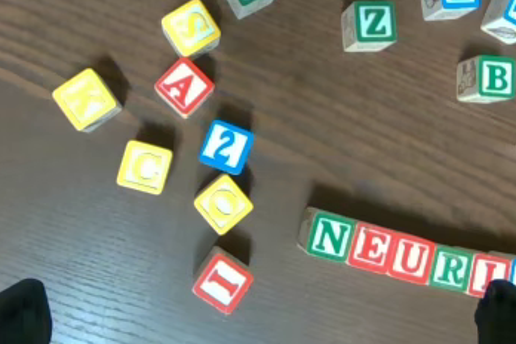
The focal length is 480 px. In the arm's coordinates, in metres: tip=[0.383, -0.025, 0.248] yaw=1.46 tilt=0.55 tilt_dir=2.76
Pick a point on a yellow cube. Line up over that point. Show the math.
Yellow cube: at (221, 203)
Spot straight below the gripper: (202, 213)
Offset right in the picture ≈ 0.012 m
Offset up in the picture ≈ 0.006 m
Picture right, in the arm's axes = (cos(yaw), sin(yaw)) = (cos(1.46), sin(1.46)) = (0.111, 0.994)
Picture up, in the arm's axes = (-sin(yaw), cos(yaw)) = (-0.994, 0.111)
Move = offset right * picture right + offset up * picture up = 0.012 * (0.111, 0.994) + 0.006 * (-0.994, 0.111) = (-0.005, 0.013) m
Target = tip + move = (0.383, -0.025) + (-0.005, 0.013) = (0.378, -0.012) m
Distance to move = sqrt((-0.005)^2 + 0.013^2) = 0.014 m
Lined up already (within 0.02 m)? 0.014 < 0.02, so yes
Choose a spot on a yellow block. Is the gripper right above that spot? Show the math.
Yellow block: at (146, 160)
Spot straight below the gripper: (202, 213)
Offset right in the picture ≈ -0.037 m
Offset up in the picture ≈ 0.033 m
Picture right, in the arm's axes = (cos(yaw), sin(yaw)) = (cos(1.46), sin(1.46)) = (0.111, 0.994)
Picture up, in the arm's axes = (-sin(yaw), cos(yaw)) = (-0.994, 0.111)
Move = offset right * picture right + offset up * picture up = -0.037 * (0.111, 0.994) + 0.033 * (-0.994, 0.111) = (-0.037, -0.033) m
Target = tip + move = (0.383, -0.025) + (-0.037, -0.033) = (0.346, -0.058) m
Distance to move = sqrt((-0.037)^2 + (-0.033)^2) = 0.050 m
Lined up (within 0.02 m)? 0.050 >= 0.02, so no
